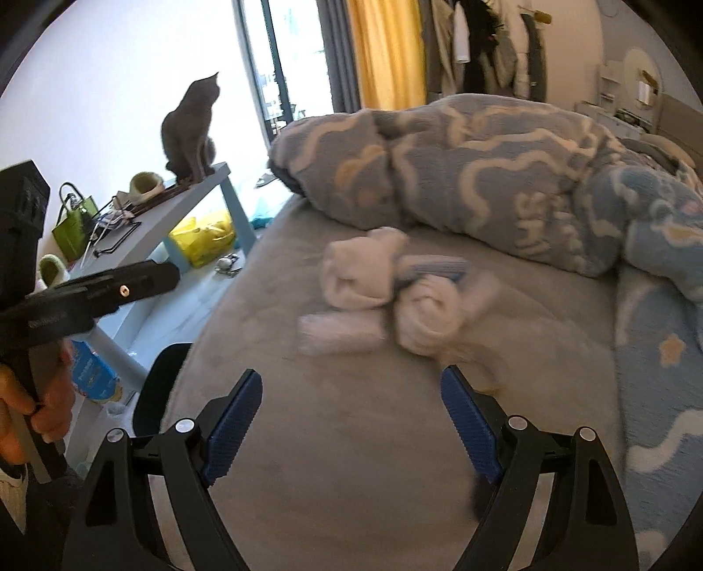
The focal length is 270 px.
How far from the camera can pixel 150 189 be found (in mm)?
604

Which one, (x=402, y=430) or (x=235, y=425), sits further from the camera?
(x=402, y=430)

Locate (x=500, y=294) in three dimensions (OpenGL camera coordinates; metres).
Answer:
(0.158, 0.002, -0.255)

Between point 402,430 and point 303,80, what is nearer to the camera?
point 402,430

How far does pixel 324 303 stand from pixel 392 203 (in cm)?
15.6

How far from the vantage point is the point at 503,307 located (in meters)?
0.242

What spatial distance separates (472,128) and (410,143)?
0.317ft

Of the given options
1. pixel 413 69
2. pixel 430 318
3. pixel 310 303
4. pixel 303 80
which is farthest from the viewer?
pixel 303 80

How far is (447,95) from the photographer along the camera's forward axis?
1.223 meters

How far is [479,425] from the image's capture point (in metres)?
0.074

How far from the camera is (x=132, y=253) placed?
1.460 ft

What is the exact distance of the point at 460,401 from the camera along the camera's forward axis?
0.090 m

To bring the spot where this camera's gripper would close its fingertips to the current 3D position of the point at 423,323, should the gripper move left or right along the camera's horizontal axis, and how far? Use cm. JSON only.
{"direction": "right", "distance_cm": 5.2}

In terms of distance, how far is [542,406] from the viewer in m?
0.160

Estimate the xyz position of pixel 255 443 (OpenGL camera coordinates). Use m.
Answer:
(-0.068, -0.105, -0.165)

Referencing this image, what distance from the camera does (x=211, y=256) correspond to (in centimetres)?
116.1

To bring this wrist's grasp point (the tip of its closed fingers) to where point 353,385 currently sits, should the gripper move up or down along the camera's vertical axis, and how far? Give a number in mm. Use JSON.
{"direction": "down", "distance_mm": 30}

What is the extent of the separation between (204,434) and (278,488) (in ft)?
0.377

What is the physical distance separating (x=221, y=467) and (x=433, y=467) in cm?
13.9

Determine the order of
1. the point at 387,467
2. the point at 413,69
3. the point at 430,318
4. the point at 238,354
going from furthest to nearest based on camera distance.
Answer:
the point at 413,69
the point at 238,354
the point at 430,318
the point at 387,467

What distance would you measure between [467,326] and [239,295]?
0.794ft

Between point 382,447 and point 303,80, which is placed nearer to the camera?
point 382,447

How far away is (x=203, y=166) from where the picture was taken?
0.664 meters

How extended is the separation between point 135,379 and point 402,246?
0.633 metres

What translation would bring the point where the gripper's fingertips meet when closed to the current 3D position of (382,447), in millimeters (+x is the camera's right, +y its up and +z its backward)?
(20, -63, -29)

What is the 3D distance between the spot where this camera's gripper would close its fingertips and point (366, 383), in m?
0.071

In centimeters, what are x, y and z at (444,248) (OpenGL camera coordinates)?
(11.5, 5.9, -31.5)
